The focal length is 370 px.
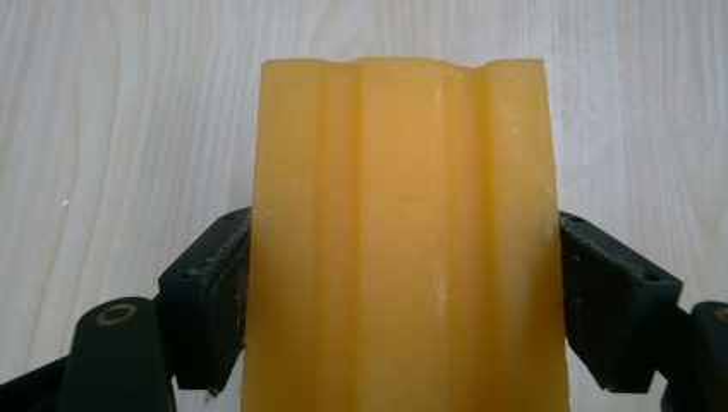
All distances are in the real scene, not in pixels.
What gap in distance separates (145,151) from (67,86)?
5.5 cm

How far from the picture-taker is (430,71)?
8.3cm

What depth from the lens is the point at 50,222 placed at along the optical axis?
176mm

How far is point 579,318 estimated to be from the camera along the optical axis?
78 millimetres

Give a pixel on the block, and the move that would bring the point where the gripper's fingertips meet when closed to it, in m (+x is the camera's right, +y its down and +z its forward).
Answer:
(404, 232), offset (-0.001, -0.002, -0.036)

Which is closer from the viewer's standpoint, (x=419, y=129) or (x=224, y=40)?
(x=419, y=129)

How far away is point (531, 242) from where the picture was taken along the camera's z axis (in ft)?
0.254

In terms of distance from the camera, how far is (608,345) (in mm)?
70

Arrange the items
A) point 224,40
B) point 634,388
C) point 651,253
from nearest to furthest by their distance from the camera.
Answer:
point 634,388 < point 651,253 < point 224,40

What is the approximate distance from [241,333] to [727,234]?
8.24 inches

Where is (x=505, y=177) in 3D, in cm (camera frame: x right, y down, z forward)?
(3.0, -0.6, 7.9)

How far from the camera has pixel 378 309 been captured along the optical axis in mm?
75

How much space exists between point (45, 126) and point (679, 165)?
12.03 inches

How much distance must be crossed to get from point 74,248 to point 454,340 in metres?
0.183

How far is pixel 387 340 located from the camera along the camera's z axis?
7.4 cm

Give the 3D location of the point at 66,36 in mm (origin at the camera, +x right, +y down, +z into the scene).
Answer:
(-154, -87, 191)

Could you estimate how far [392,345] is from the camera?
74 millimetres
